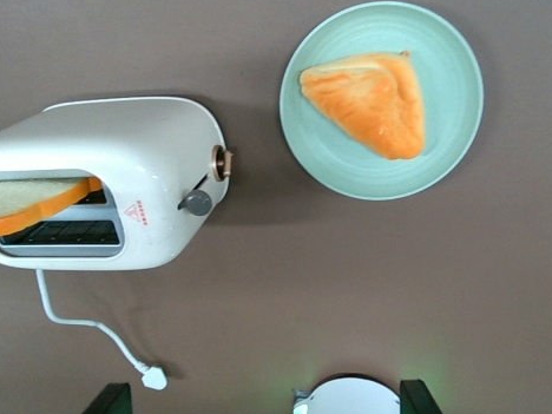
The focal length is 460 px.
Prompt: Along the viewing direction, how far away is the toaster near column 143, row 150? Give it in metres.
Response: about 0.378 metres

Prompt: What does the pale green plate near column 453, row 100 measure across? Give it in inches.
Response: about 7.8 inches

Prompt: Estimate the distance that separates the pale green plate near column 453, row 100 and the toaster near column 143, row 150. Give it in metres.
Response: about 0.298 metres

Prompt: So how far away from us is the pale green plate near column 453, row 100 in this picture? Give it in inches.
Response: about 17.7 inches

